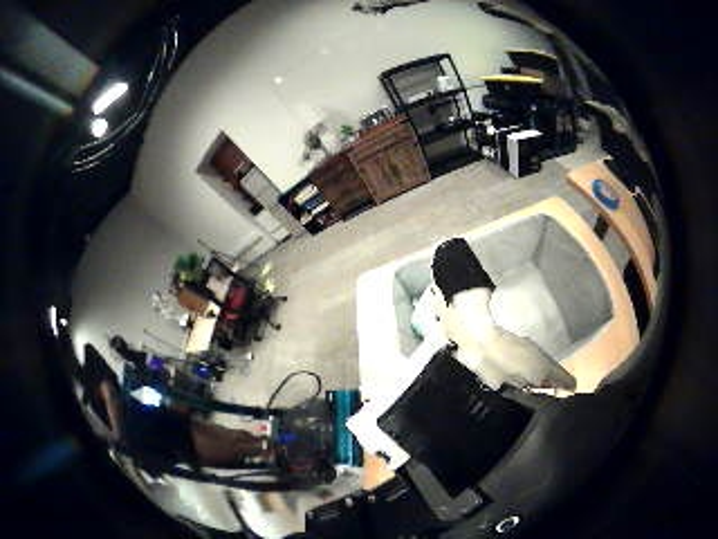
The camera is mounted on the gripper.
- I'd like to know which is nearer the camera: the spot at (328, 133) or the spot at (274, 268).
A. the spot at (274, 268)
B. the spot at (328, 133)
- B. the spot at (328, 133)
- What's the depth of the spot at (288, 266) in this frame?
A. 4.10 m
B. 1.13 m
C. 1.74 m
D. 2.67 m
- D. 2.67 m
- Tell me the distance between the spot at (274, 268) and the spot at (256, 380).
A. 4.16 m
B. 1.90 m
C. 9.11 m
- B. 1.90 m
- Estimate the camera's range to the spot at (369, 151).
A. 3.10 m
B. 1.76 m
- B. 1.76 m
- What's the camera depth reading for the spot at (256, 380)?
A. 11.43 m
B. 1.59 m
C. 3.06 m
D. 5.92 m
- B. 1.59 m
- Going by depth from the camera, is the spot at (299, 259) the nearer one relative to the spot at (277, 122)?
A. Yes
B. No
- B. No
